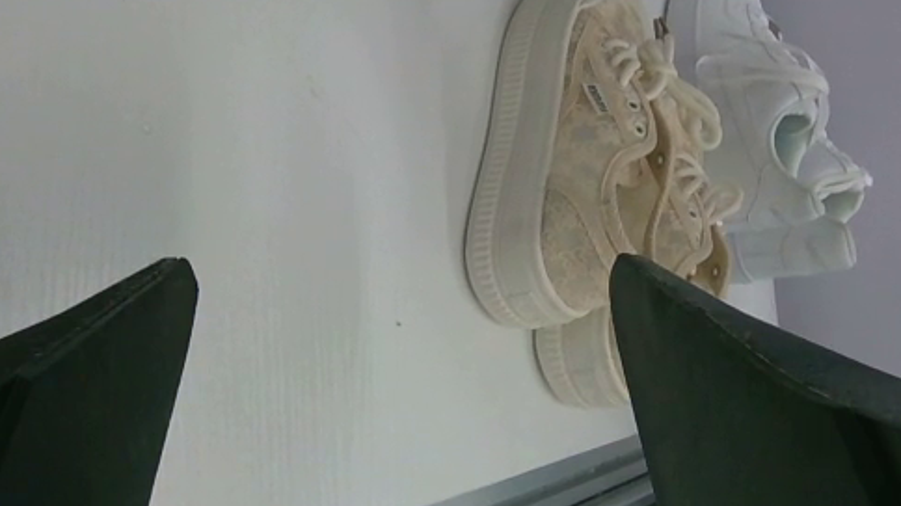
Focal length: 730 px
Forward gap along the tool axis between gripper tips and the sneaker seen at 574,134?
[A] 114 cm
[B] 35 cm
[C] 19 cm
[D] 63 cm
C
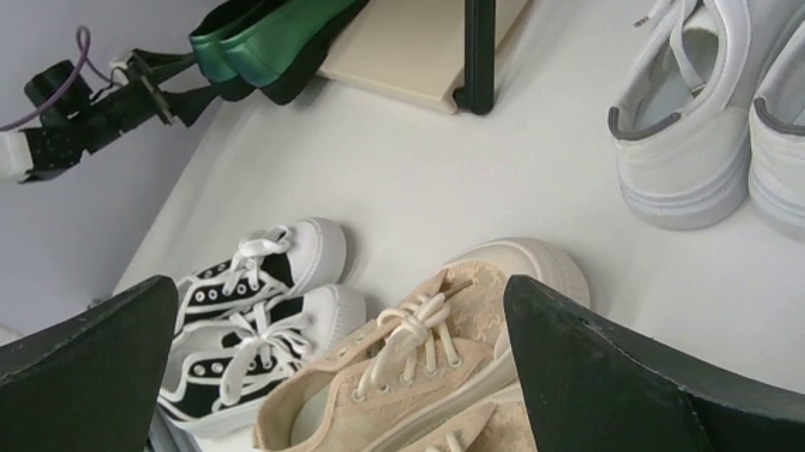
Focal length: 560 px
Forward gap along the tool axis between gripper tips and the black-and-white sneaker seen at 226,363?
[A] 34 cm
[B] 20 cm
[C] 12 cm
C
